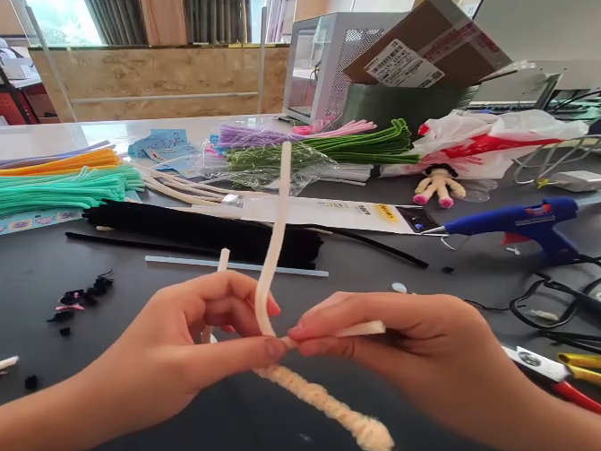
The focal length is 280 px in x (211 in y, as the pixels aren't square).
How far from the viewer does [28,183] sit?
1.130 feet

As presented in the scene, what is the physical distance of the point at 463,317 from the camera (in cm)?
14.8

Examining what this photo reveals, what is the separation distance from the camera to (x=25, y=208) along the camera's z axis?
0.33 m

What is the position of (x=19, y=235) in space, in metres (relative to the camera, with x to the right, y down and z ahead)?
(-0.371, 0.019, 0.295)

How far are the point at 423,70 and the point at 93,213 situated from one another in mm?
687

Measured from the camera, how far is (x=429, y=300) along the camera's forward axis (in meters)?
0.15

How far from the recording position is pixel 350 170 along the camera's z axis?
0.52 metres

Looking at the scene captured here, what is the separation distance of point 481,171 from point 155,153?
0.63 metres

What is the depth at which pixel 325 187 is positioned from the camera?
51.3 centimetres

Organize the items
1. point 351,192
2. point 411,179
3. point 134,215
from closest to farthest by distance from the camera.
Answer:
point 134,215 → point 351,192 → point 411,179

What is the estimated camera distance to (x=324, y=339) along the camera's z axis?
0.496 ft

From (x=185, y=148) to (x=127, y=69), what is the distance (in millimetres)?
1989

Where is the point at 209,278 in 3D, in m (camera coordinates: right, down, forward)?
(-0.052, 0.041, 0.155)

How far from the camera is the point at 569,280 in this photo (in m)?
0.37

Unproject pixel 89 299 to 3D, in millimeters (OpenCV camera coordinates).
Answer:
(-202, 97, 232)

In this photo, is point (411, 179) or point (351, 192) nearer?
point (351, 192)

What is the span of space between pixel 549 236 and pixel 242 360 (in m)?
0.38

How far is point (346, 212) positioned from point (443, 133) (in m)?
0.29

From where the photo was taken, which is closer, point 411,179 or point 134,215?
point 134,215

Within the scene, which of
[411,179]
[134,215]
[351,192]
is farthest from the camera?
[411,179]

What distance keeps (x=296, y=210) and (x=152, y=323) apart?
0.30m

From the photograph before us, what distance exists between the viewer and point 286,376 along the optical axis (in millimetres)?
145

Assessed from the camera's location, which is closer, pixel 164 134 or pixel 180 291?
pixel 180 291
